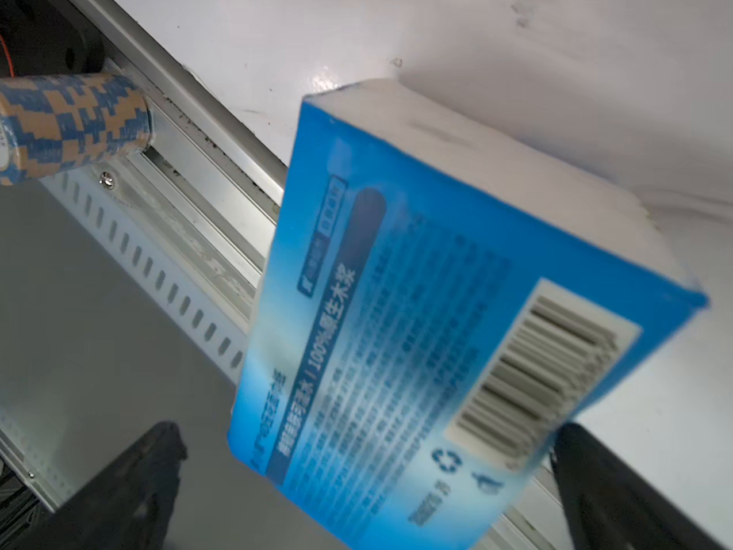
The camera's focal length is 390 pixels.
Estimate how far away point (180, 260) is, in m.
0.222
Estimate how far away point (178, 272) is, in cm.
22.7
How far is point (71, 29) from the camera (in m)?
0.187
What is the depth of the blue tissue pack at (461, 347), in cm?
9.0
